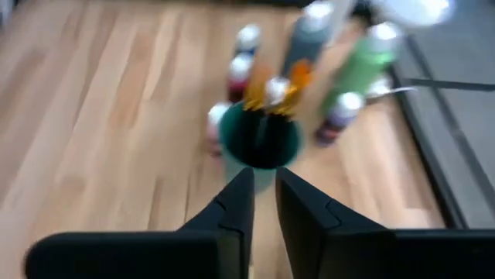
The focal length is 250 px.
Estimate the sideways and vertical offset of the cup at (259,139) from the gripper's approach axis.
Right 0.4 centimeters, then down 4.9 centimeters
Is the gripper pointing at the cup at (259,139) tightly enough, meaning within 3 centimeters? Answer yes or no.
No
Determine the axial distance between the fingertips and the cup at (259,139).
17.5 centimeters
